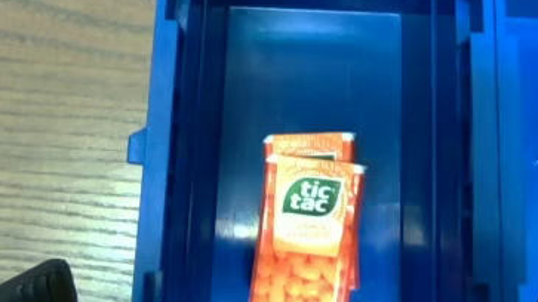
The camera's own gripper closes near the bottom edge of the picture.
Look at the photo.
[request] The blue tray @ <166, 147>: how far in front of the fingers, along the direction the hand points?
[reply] about 41 mm
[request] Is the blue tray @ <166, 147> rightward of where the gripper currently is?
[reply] no
